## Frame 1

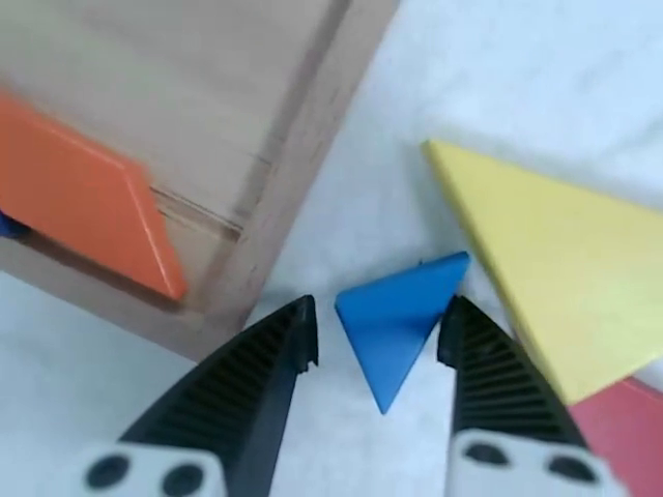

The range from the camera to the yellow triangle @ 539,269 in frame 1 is 11.5 centimeters.
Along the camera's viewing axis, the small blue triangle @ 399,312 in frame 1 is 12.5 centimeters out.
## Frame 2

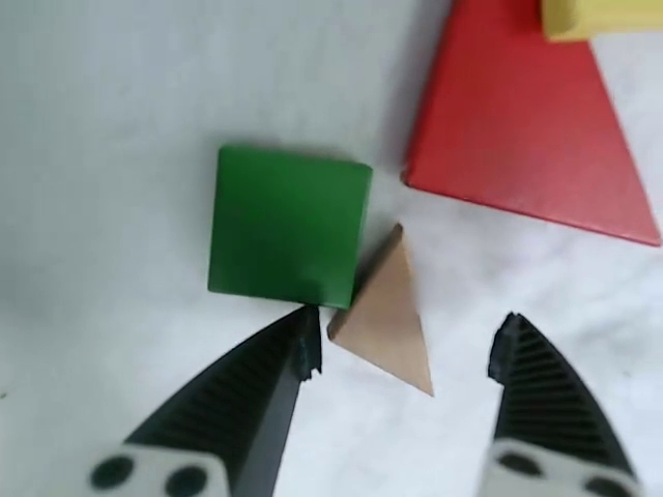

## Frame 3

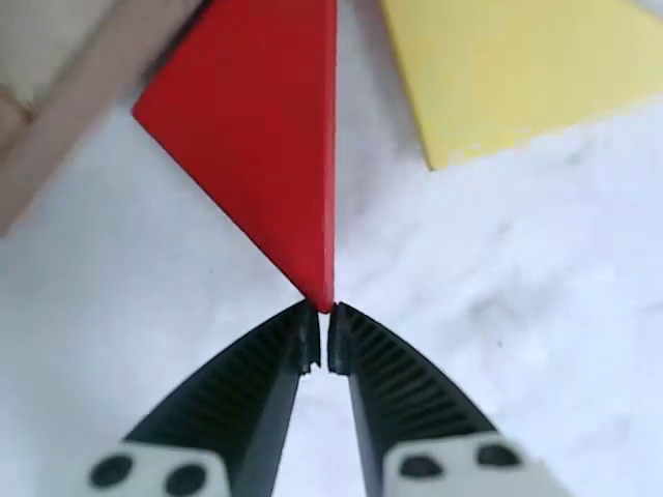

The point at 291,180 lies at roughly 10.9 centimeters from the camera.
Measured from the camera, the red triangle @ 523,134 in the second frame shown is 10.4 centimeters away.
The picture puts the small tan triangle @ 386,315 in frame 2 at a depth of 11.9 centimeters.
